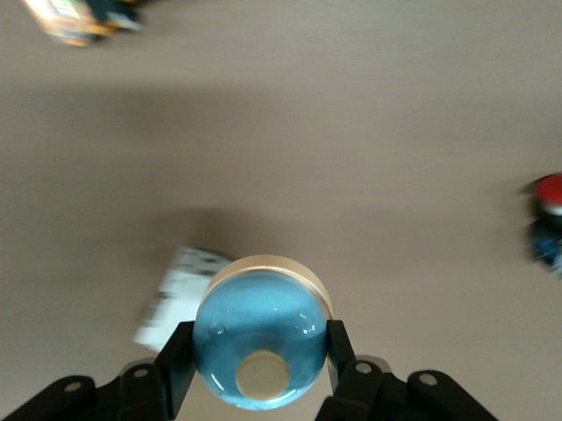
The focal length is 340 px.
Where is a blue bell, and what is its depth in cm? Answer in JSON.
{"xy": [255, 320], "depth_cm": 12.5}
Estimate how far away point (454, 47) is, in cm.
22.4
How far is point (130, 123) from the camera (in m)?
0.226
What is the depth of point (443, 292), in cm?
30.2
